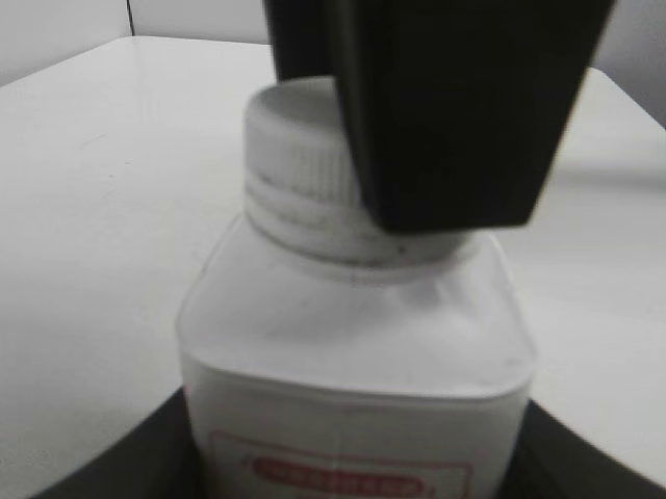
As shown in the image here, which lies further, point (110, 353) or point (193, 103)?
point (193, 103)

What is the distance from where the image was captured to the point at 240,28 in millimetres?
703

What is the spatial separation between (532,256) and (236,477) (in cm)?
23.6

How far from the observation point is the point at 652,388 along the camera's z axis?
0.206 metres

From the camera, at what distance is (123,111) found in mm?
461

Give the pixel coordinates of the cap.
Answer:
[297, 146]

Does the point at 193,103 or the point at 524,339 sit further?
the point at 193,103

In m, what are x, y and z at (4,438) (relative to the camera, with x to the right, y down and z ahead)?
(-0.113, 0.071, 0.177)

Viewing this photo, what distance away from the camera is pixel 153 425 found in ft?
0.395

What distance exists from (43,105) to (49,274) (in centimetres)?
27.7

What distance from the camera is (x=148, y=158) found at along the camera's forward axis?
1.237ft

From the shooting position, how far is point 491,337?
23.1 cm

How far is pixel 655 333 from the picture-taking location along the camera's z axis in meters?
0.234

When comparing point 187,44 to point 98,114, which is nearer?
point 98,114

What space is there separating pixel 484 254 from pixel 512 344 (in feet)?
0.235

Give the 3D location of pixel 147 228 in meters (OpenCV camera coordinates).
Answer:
(-0.107, -0.003, 0.295)

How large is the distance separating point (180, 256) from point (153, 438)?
6.54 inches

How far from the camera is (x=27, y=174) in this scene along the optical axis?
349 mm
